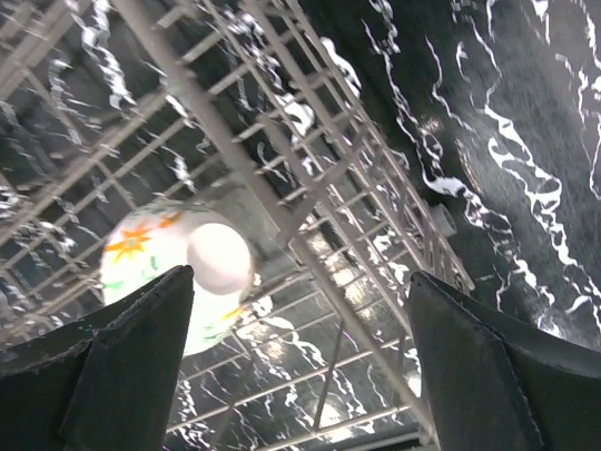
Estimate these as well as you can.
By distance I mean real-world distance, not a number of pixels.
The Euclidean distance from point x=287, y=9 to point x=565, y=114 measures 22.5 cm.
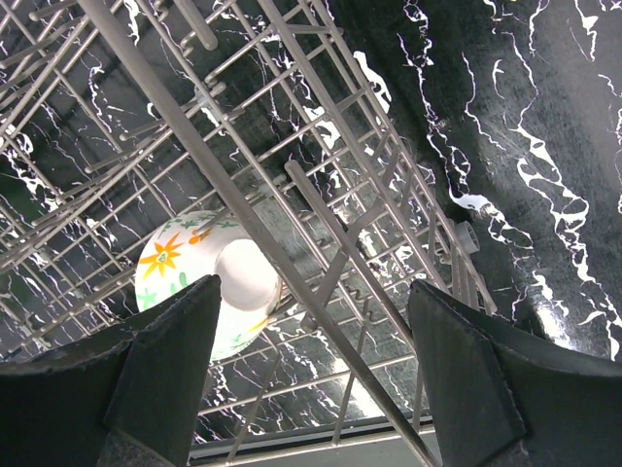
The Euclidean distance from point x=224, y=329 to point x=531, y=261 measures 26.6 cm.
